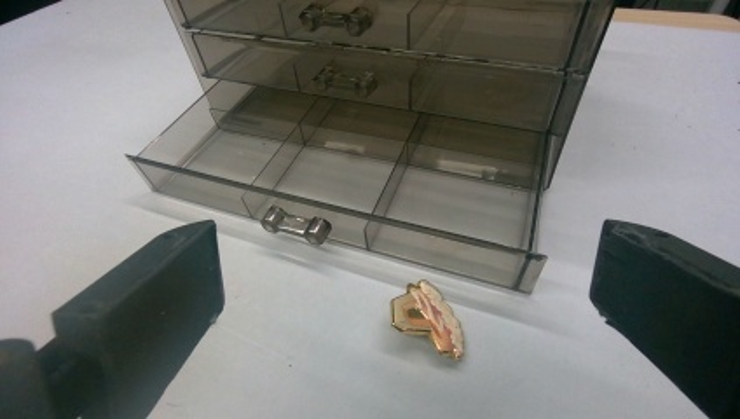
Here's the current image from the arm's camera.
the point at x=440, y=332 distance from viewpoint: 15.5 cm.
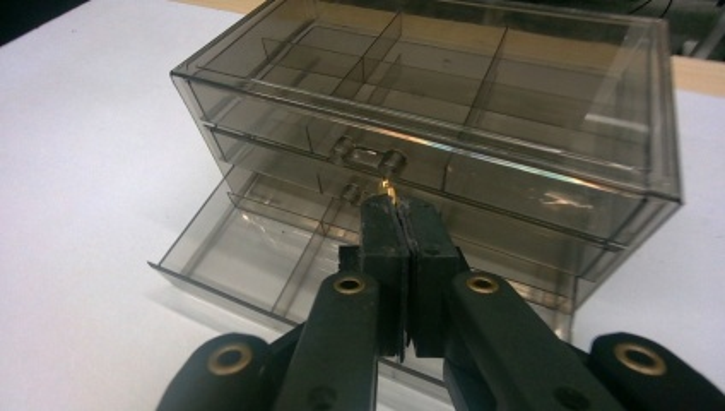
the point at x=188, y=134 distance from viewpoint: 32.6 cm.
